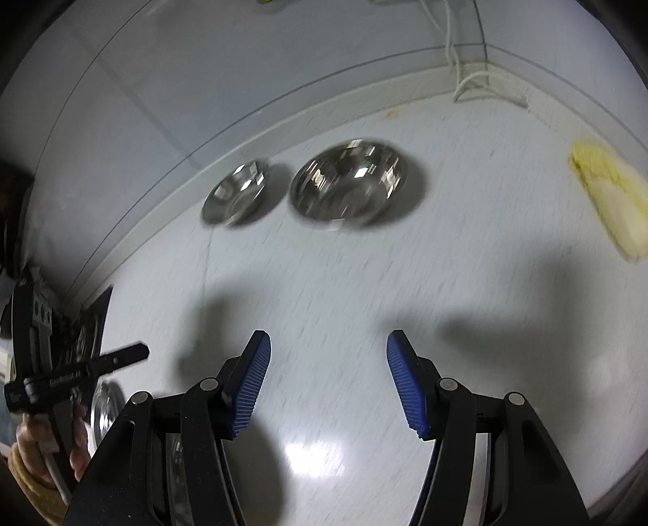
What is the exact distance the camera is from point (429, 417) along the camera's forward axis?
0.211 ft

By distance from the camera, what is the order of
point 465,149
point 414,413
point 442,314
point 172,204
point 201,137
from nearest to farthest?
point 414,413 < point 442,314 < point 465,149 < point 201,137 < point 172,204

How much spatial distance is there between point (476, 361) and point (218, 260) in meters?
0.306

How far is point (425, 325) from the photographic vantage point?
0.171 m

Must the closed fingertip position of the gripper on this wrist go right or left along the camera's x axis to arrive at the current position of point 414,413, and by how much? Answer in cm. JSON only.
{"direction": "right", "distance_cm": 3.0}

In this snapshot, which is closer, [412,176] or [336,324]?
[336,324]

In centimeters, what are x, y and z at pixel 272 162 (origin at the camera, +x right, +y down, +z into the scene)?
(-8.5, -17.8, 37.0)

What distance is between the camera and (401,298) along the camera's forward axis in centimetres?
18.8

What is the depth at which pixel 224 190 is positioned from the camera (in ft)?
1.136

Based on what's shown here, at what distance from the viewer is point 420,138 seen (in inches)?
10.38

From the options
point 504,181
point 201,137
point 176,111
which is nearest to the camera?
point 504,181

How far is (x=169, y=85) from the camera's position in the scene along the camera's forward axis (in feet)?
0.783

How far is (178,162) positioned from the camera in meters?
0.360

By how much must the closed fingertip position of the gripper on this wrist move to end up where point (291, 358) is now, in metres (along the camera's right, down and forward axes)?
(-0.030, 0.036, 0.073)

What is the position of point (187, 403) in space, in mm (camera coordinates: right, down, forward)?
(-43, 41, 62)

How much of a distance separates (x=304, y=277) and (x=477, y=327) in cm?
15.7

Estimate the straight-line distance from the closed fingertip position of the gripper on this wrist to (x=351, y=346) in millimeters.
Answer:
64

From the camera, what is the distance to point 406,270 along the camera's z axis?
197mm

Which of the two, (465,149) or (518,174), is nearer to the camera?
(518,174)

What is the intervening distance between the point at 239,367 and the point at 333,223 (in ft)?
0.546

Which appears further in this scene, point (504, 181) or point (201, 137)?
point (201, 137)

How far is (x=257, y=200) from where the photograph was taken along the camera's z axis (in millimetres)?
300

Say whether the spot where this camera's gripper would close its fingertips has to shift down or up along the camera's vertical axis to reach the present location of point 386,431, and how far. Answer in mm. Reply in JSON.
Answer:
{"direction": "down", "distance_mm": 75}

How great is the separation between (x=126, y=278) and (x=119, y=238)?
109mm

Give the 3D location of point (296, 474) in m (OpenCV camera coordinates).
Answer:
(-0.023, 0.161, 0.150)

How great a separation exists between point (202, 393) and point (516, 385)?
18.3cm

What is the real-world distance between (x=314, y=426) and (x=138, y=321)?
1.209 feet
